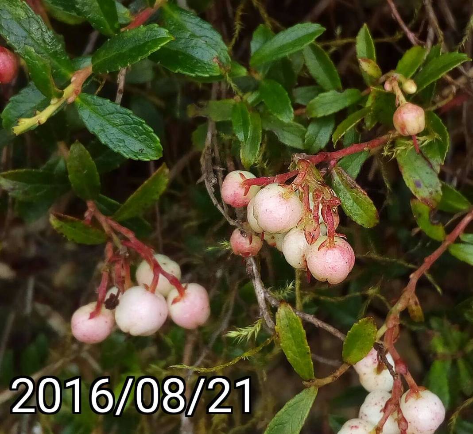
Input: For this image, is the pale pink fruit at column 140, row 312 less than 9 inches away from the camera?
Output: yes
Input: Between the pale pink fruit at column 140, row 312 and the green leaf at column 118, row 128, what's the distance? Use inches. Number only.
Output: 1
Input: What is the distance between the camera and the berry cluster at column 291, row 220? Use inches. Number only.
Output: 4
